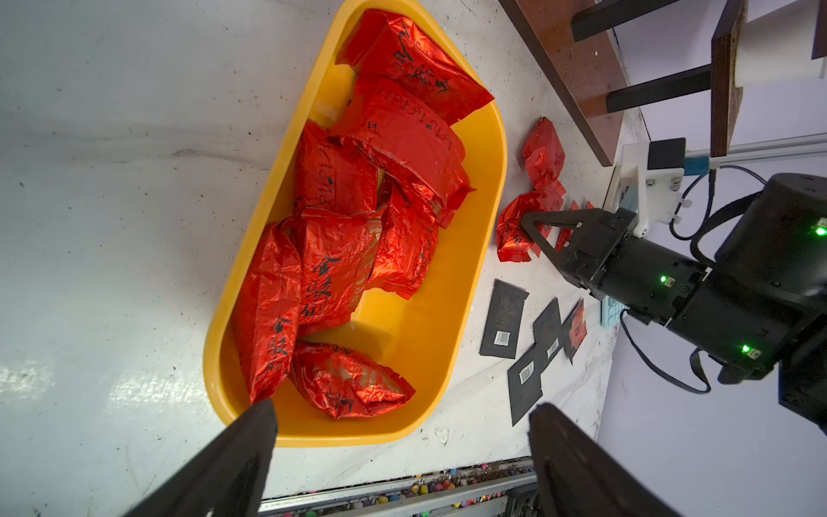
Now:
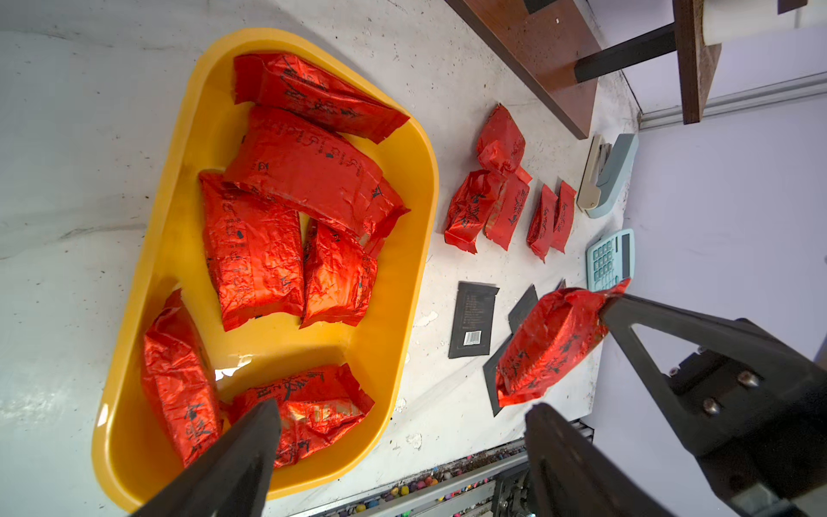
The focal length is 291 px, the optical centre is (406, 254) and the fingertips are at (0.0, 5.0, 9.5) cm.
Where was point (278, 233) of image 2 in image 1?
[360, 188]
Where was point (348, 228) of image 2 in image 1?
[436, 195]
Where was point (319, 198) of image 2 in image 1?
[417, 162]
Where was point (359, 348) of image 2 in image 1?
[409, 322]
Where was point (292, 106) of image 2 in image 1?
[391, 71]
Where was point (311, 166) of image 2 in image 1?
[413, 132]
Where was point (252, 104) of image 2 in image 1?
[352, 71]
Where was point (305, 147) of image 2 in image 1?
[409, 115]
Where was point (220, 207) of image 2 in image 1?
[317, 153]
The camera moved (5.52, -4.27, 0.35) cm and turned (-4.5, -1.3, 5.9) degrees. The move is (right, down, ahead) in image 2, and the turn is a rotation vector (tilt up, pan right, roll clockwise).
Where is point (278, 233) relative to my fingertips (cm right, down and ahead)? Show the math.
In image 1: (360, 188)
Lens distortion: small
Without the rotation = (360, 188) rotated by (4.5, 1.3, -5.9) degrees = (358, 169)
Disparity in x = 358 - 278 = 80 px
Pixels from centre = 358 - 406 = -48 px
Depth = (focal length * move right - pixels from centre * move ahead) / disparity = (291 * 5.52 - (-48) * 0.35) / 80 = (1606.32 - (-16.8)) / 80 = 1623.12 / 80 = 20.3 cm
Right of the camera = (x - centre x) * depth / focal length = (278 - 406) * 20.3 / 291 = -8.9 cm
Down from the camera = (y - centre y) * depth / focal length = (233 - 254) * 20.3 / 291 = -1.5 cm
Offset = (right, down, depth) - fingertips = (-8.9, -1.5, 20.3) - (0.0, 5.0, 9.5) = (-8.9, -6.5, 10.8) cm
Is that point where the fingertips would close? no
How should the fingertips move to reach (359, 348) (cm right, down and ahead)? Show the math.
In image 1: (409, 322)
Lens distortion: small
Without the rotation = (409, 322) rotated by (4.5, 1.3, -5.9) degrees = (421, 297)
Disparity in x = 421 - 359 = 62 px
Pixels from centre = 421 - 406 = 15 px
Depth = (focal length * move right - pixels from centre * move ahead) / disparity = (291 * 5.52 - 15 * 0.35) / 62 = (1606.32 - 5.25) / 62 = 1601.07 / 62 = 25.8 cm
Right of the camera: about -4.2 cm
Down from the camera: about 7.8 cm
Offset = (right, down, depth) - fingertips = (-4.2, 7.8, 25.8) - (0.0, 5.0, 9.5) = (-4.2, 2.8, 16.3) cm
Is that point where the fingertips would close? no
